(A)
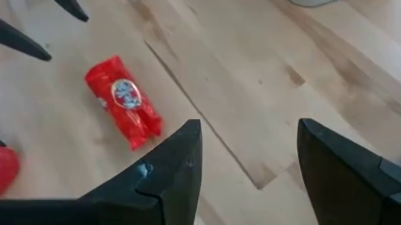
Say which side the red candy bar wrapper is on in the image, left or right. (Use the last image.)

left

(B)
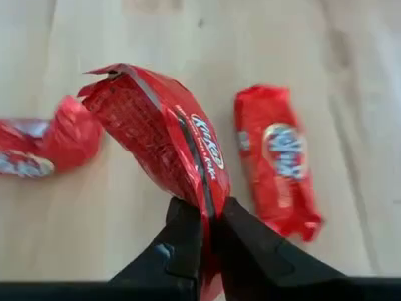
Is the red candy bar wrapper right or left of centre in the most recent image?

right

